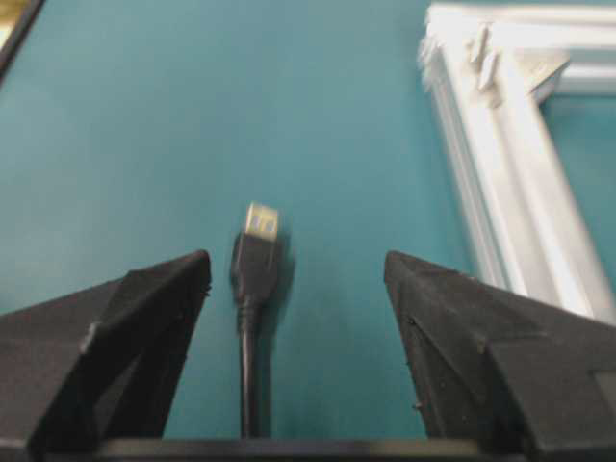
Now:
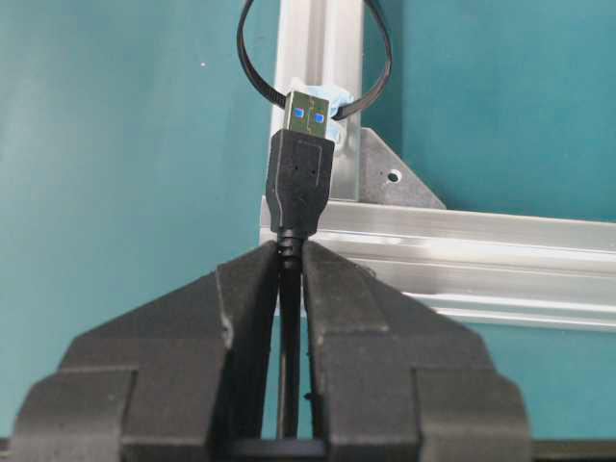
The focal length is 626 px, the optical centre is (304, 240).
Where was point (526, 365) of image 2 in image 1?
out of view
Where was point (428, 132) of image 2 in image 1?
out of view
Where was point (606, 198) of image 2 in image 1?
out of view
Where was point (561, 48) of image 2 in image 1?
out of view
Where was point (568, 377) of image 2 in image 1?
out of view
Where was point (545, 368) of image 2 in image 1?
out of view
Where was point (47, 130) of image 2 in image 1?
out of view
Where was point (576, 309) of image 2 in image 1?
out of view
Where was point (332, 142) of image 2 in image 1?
moved
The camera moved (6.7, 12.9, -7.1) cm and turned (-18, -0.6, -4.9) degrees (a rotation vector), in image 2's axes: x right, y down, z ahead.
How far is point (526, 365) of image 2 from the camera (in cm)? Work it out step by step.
Match in image 1: out of view, so can't triangulate
Depth ≈ 20.8 cm
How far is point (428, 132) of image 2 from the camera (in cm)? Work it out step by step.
Match in image 1: out of view, so can't triangulate
Depth ≈ 24.0 cm
